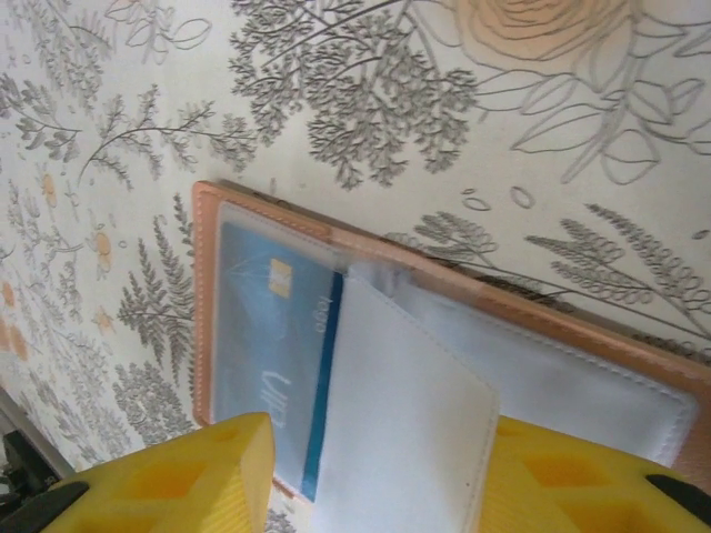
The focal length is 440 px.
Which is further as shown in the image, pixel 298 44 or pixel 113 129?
pixel 113 129

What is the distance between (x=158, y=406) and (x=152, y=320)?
0.048m

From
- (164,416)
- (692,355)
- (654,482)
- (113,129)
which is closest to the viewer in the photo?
(654,482)

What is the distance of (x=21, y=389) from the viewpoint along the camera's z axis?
1.140ft

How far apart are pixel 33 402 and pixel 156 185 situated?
27.4 cm

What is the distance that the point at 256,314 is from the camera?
14.3 cm

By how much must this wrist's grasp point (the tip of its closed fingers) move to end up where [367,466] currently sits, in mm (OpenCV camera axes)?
(1, 17, 19)

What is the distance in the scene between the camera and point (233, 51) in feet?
0.436

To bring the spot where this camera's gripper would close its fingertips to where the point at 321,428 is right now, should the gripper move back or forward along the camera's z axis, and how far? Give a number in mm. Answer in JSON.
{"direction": "forward", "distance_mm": 39}

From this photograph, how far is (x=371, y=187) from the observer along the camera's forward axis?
115 mm

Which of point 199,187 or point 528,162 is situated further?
point 199,187

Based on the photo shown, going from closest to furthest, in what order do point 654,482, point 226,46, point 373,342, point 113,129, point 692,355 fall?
1. point 654,482
2. point 692,355
3. point 373,342
4. point 226,46
5. point 113,129

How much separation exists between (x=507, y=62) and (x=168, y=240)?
142mm

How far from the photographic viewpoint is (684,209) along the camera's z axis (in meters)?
0.077

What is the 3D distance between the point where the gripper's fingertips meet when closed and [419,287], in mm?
37

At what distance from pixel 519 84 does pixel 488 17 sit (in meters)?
0.016

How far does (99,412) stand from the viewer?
10.27 inches

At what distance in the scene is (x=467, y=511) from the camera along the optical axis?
0.082 m

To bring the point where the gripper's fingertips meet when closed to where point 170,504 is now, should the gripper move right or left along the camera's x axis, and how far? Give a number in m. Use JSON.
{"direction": "left", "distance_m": 0.027}

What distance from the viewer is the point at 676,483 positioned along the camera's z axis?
0.061m

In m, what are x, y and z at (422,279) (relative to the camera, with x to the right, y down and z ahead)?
(0.016, 0.003, 0.109)

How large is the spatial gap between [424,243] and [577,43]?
0.052 meters

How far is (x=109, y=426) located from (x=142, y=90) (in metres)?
0.199

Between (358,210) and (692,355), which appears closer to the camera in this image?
(692,355)

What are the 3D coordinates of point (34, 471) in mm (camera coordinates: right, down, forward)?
(-263, 167, 348)

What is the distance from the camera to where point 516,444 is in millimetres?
73

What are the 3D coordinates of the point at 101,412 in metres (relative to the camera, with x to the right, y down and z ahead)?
(-0.155, 0.088, 0.259)
